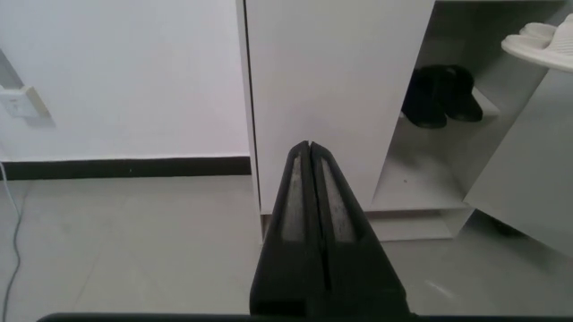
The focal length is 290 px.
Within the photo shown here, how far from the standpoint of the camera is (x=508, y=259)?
2.596 feet

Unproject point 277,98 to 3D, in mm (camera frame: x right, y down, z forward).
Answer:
(-13, -107, 478)

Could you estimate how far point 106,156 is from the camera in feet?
3.011

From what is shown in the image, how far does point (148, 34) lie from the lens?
2.256 feet

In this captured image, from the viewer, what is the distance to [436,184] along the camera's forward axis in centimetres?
77.3

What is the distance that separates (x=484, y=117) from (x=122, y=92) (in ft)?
2.974

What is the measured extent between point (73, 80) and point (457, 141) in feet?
3.337

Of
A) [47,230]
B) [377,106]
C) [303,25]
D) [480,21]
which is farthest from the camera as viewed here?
[47,230]

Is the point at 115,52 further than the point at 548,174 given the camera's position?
Yes

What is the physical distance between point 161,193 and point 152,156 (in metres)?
0.120

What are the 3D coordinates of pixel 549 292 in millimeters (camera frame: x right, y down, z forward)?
(666, 324, 732)

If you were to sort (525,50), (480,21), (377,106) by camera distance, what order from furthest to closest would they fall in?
(480,21) → (377,106) → (525,50)

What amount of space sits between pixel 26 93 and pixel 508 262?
53.04 inches

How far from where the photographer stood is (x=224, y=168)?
96.0 centimetres

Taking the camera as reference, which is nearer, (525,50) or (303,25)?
(525,50)

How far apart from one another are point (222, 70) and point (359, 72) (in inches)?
16.24

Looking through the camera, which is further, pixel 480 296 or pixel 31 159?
pixel 31 159

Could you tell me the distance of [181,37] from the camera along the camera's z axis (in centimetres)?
69.5

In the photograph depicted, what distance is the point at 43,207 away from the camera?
887 millimetres

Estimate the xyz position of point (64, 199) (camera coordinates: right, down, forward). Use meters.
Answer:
(-0.684, 0.108, 0.907)

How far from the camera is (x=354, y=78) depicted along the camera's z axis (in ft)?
1.538

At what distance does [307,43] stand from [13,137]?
3.082ft

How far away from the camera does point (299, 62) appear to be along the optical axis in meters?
0.442
